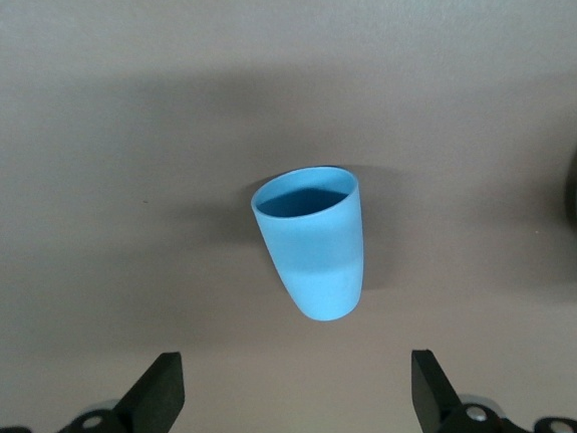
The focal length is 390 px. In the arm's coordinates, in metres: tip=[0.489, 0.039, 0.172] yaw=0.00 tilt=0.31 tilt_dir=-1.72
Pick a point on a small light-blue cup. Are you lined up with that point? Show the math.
Small light-blue cup: pixel (302, 229)
Where the gripper would land: (313, 238)
Error right in the picture ≈ -0.007 m
Error up in the picture ≈ 0.008 m
Picture right, in the arm's axes = (cos(yaw), sin(yaw)) = (cos(0.00), sin(0.00)) = (1.000, 0.000)
Picture up, in the arm's axes = (-sin(yaw), cos(yaw)) = (0.000, 1.000)
Move = error right × picture right + error up × picture up = -0.007 × (1.000, 0.000) + 0.008 × (0.000, 1.000) = (-0.007, 0.008) m
Goal = tip + move = (0.489, 0.039) + (-0.007, 0.008) = (0.482, 0.047) m
Length of the move = √((-0.007)² + 0.008²) = 0.011 m
Lined up (within 0.02 m)? 0.011 < 0.02, so yes
